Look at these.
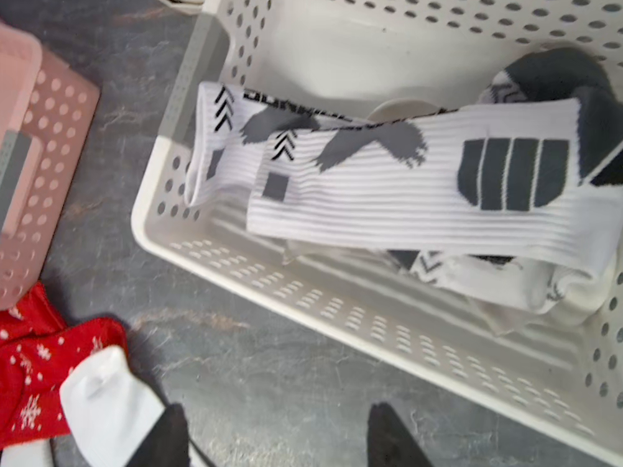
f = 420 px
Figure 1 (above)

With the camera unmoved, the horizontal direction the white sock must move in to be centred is right.
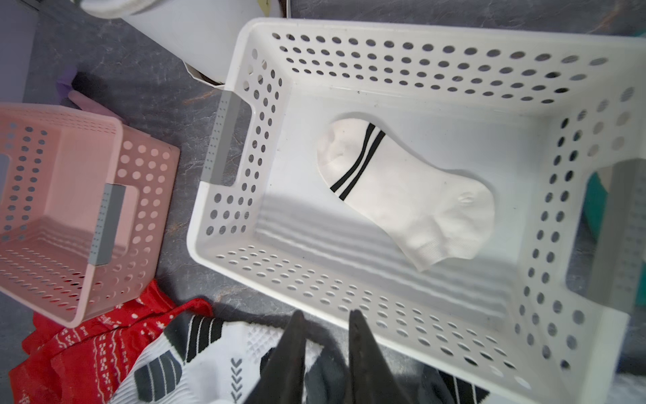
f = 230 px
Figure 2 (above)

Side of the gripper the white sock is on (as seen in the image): right
